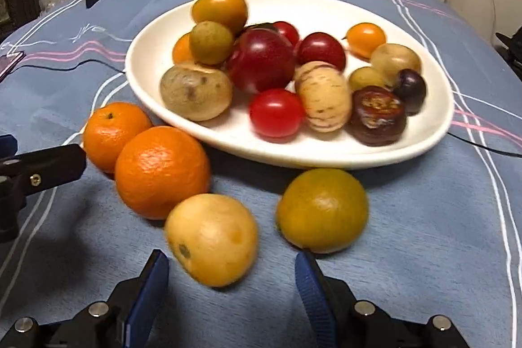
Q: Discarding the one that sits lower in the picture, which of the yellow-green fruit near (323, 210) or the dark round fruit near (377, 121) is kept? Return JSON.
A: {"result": "the dark round fruit"}
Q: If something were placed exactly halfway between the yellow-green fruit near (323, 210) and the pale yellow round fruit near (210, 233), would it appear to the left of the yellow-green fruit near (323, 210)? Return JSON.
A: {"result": "yes"}
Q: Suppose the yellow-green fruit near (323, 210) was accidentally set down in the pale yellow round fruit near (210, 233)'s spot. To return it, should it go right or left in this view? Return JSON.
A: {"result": "right"}
